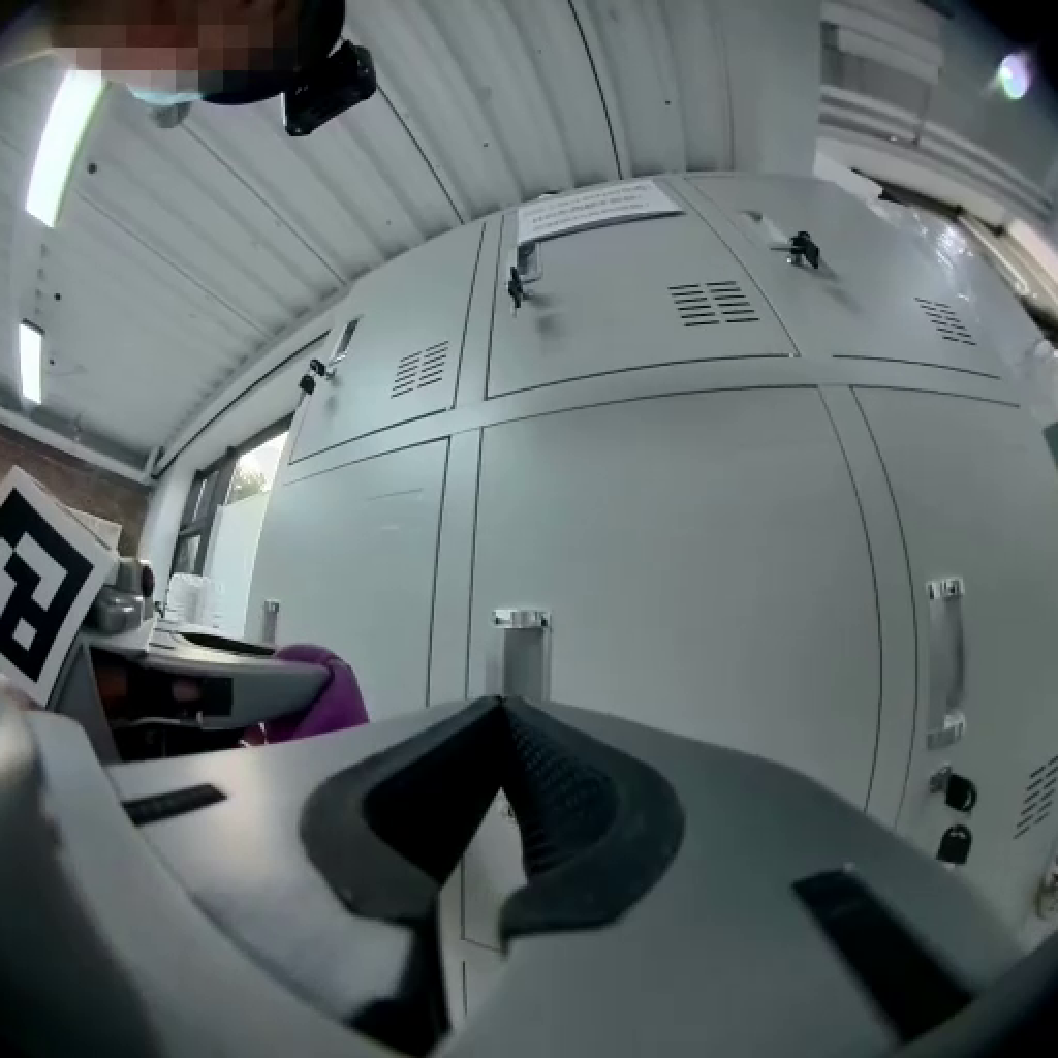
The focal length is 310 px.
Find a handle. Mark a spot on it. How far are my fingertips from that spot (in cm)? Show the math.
Where the fingertips would meet: at (489, 682), depth ≈ 10.7 cm
Handle: at (519, 656), depth ≈ 18.8 cm
Forward = object depth - fingertip depth = 18.8 - 10.7 = 8.1 cm
Right of the fingertips ≈ 1.4 cm
Down from the fingertips ≈ 2.3 cm
Straight-line distance = sqrt(forward^2 + right^2 + down^2) = sqrt(8.1^2 + 1.4^2 + 2.3^2) = 8.5 cm
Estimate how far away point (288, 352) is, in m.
1.475
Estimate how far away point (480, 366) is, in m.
0.273
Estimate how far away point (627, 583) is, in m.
0.177
